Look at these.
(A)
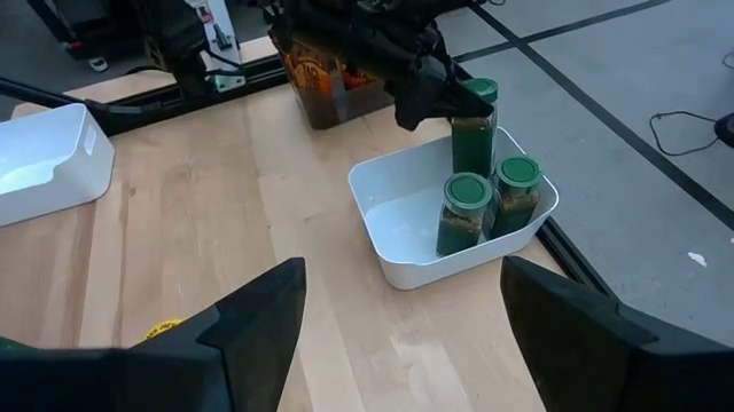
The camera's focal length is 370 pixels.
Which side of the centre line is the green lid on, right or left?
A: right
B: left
A: right
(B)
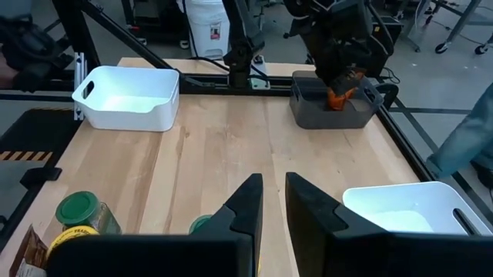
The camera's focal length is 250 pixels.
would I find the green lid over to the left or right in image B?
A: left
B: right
A: left
